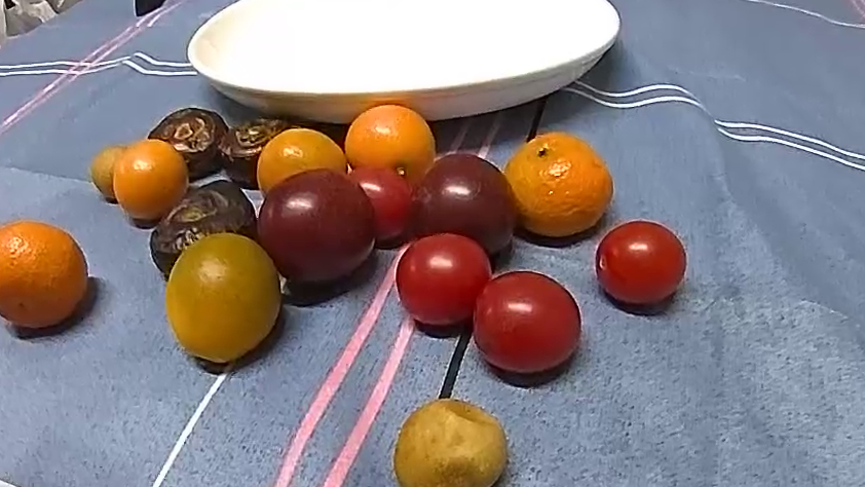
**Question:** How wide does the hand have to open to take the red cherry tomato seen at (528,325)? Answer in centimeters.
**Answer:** 3.1

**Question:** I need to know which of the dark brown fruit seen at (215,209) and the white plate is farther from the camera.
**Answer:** white plate

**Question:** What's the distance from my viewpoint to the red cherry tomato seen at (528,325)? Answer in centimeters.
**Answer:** 18.0

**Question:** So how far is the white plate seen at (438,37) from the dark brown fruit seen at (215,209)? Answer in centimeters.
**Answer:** 22.6

